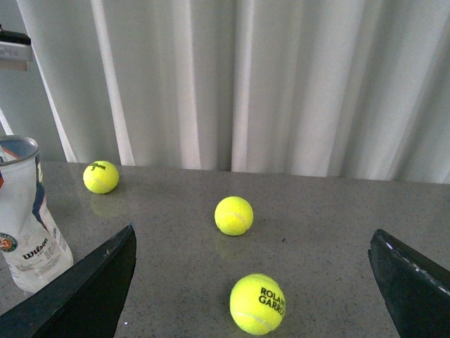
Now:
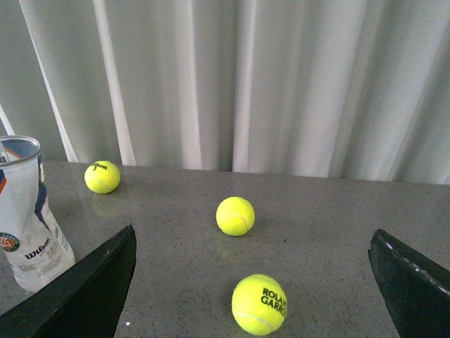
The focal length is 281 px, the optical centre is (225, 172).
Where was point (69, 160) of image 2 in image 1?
[68, 161]
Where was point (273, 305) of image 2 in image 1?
[271, 305]
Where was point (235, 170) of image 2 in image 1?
[234, 170]
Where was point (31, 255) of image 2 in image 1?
[29, 256]
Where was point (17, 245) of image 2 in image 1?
[15, 245]
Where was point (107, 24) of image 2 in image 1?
[105, 25]
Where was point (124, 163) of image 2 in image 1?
[122, 163]
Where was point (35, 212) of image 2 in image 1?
[33, 212]
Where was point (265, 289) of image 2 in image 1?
[263, 289]
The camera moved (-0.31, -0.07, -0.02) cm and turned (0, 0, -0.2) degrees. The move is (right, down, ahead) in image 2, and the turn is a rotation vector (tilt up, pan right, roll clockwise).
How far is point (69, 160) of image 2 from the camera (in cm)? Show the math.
Match in image 1: (68, 161)
Lens distortion: small
Without the rotation = (68, 161) rotated by (0, 0, 0.2) degrees = (68, 160)
Disparity in x = 68 - 69 = -1 px, too small to triangulate
Depth: about 72.1 cm
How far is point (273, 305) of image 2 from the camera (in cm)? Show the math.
Match in image 1: (271, 305)
Lens distortion: small
Without the rotation = (271, 305) rotated by (0, 0, 0.2) degrees = (271, 305)
Disparity in x = 271 - 273 = -2 px, too small to triangulate
Depth: about 31.9 cm
